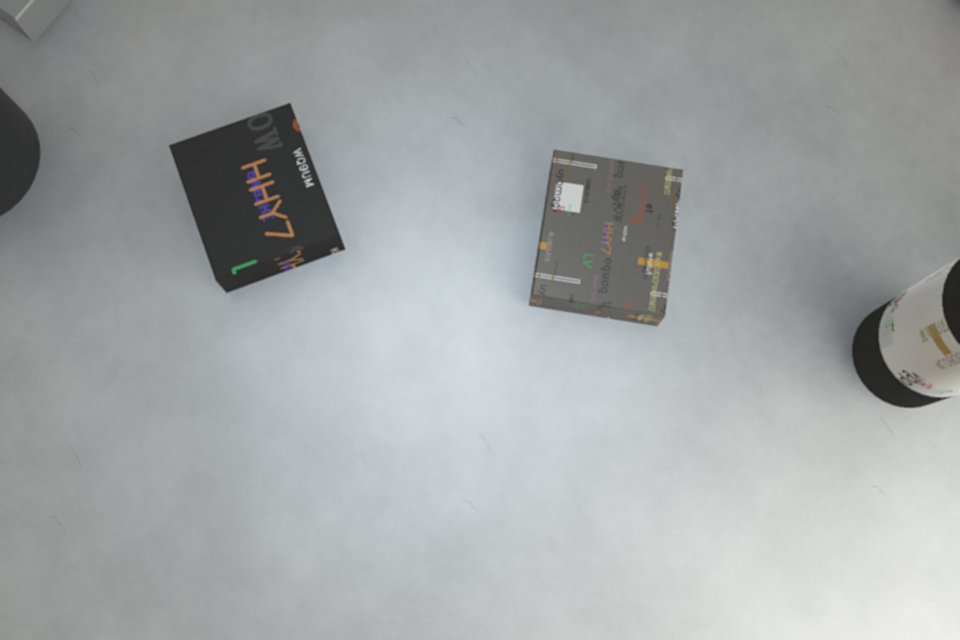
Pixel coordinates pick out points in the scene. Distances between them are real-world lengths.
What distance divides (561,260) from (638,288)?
4.4cm

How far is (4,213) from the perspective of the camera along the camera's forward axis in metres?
0.604

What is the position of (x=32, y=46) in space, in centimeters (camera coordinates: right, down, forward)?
(-26.6, -16.2, 62.8)

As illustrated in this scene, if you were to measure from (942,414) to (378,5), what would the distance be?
0.402 meters

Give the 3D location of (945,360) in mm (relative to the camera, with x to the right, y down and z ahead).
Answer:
(218, 19, 496)

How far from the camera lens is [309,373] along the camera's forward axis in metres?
0.586

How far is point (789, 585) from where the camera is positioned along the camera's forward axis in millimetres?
564

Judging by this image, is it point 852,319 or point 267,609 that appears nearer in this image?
point 267,609

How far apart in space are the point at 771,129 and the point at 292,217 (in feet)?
0.929

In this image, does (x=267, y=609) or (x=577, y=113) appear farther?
(x=577, y=113)

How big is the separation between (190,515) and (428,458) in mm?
131

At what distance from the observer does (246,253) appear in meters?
0.572

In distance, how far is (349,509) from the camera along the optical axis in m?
0.570

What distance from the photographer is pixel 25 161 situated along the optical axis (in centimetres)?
59.4

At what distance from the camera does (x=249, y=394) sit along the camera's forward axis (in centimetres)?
58.3

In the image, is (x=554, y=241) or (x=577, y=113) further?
(x=577, y=113)

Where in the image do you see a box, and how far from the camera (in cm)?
(607, 238), 57.9 cm

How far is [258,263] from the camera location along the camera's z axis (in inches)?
22.47
